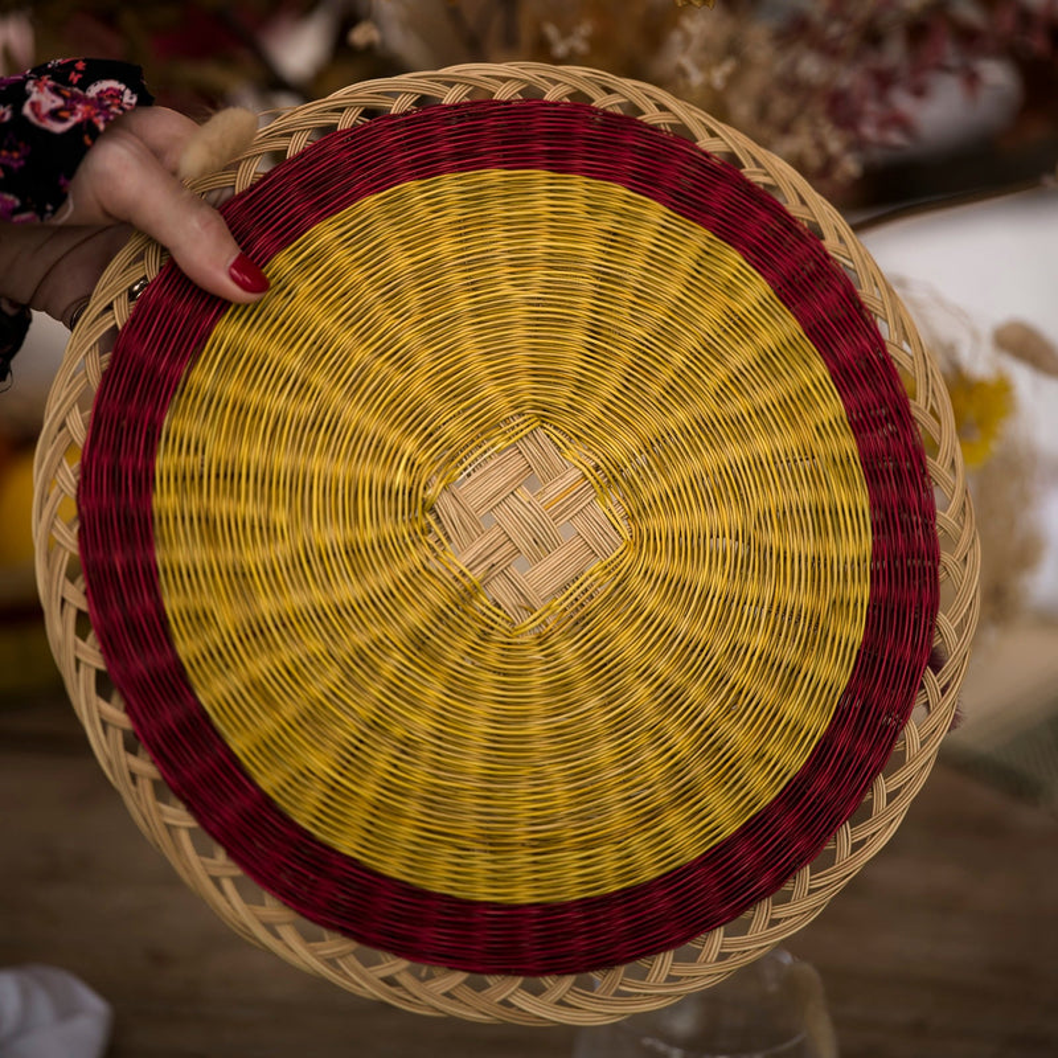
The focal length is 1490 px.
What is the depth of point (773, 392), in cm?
55.4
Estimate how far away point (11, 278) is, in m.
0.571
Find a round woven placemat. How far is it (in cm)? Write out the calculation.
Position in the image: (512, 548)
Edge pixels: (380, 85), (638, 1004)
Apparent span = sqrt((638 - 380)**2 + (1004 - 85)**2) = 955 px
True span ~ 35.0 cm
Depth = focal length * true span / apparent span = 1490 * 35.0 / 955 = 54.6 cm
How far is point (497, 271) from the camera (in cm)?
54.3
